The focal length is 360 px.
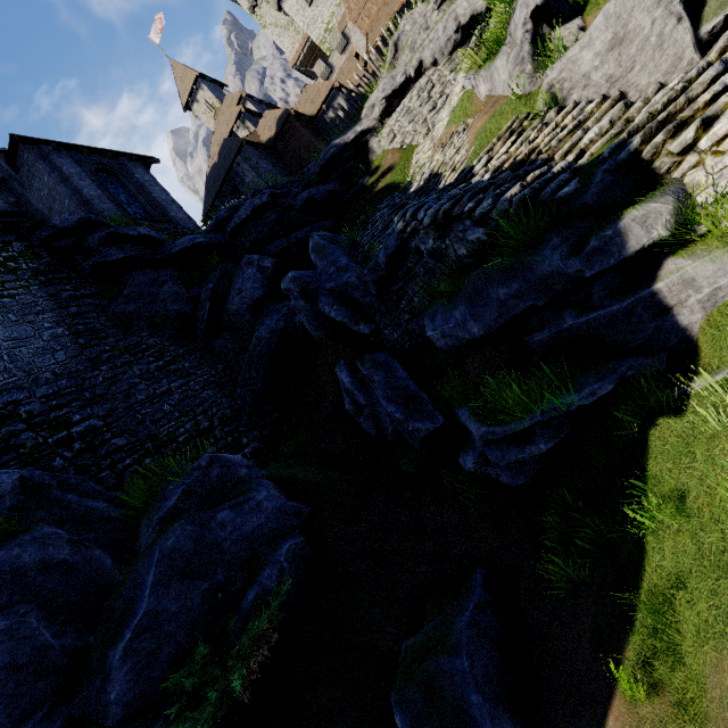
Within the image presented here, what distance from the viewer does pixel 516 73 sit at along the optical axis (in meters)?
8.84

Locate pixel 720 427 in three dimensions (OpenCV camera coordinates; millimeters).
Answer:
(3980, 705, 4062)

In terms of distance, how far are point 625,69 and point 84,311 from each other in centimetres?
1720

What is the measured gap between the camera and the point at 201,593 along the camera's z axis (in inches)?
252

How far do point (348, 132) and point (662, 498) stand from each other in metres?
21.0

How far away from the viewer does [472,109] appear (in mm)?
11094

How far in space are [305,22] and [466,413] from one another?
190 feet

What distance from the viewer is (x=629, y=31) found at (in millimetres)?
6000

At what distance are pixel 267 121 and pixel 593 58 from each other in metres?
27.8

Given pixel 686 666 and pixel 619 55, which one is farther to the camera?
pixel 619 55

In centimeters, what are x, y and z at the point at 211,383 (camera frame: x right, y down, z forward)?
(-619, 81, 1473)

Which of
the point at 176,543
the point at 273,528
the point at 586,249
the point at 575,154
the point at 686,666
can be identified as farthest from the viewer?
the point at 273,528

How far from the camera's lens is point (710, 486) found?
3996 millimetres

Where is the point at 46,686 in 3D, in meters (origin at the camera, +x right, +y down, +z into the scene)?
(-4.85, 4.92, 5.55)

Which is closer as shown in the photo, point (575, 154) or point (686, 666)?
point (686, 666)

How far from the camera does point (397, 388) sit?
9531 mm

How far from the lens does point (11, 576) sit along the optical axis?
6.09 meters

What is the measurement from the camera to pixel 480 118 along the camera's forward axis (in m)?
9.93

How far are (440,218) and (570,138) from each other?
268 centimetres

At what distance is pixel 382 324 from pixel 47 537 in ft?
29.7

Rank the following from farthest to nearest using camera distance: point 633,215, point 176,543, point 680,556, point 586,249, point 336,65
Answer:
point 336,65
point 176,543
point 586,249
point 633,215
point 680,556

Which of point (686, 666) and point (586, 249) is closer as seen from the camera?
point (686, 666)

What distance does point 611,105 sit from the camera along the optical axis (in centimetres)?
642
